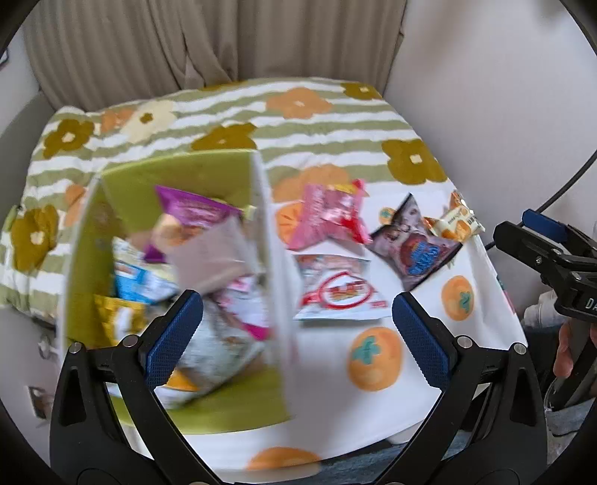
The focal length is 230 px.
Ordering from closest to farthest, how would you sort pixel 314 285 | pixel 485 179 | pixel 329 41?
1. pixel 314 285
2. pixel 485 179
3. pixel 329 41

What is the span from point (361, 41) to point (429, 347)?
1.627m

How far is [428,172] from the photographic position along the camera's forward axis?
0.813 m

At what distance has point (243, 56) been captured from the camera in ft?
3.430

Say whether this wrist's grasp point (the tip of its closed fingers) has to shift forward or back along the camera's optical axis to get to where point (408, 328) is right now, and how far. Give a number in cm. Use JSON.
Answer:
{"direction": "back", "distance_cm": 4.2}

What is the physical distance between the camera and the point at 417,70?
963 mm

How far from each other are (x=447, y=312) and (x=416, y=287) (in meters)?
0.085

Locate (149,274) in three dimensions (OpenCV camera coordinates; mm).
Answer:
(-197, 57, 254)

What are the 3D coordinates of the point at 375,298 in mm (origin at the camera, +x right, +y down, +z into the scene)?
(100, 87, 275)

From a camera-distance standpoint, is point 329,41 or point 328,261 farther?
point 329,41

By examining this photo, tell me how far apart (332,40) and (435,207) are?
4.141 feet

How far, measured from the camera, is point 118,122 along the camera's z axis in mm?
831

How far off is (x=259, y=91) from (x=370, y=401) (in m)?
1.260

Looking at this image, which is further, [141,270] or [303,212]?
[303,212]

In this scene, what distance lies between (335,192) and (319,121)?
720 millimetres

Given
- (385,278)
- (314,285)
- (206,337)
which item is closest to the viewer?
(206,337)

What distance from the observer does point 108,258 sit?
274 mm

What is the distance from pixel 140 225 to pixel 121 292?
0.518 feet

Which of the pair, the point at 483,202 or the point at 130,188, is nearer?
the point at 130,188

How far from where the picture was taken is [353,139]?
35.25 inches

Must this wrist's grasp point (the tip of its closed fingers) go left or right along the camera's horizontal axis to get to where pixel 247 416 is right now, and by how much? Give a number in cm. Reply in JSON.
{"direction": "left", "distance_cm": 4.8}

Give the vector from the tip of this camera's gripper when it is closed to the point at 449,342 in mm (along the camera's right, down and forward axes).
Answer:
(56, 6, -67)

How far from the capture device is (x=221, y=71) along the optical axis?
1.017 m

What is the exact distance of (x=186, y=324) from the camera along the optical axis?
0.286 ft

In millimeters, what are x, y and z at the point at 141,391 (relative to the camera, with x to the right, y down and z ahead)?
(-45, 46, 42)

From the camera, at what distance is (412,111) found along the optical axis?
1.131 metres

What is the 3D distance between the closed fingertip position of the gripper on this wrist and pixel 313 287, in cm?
15.8
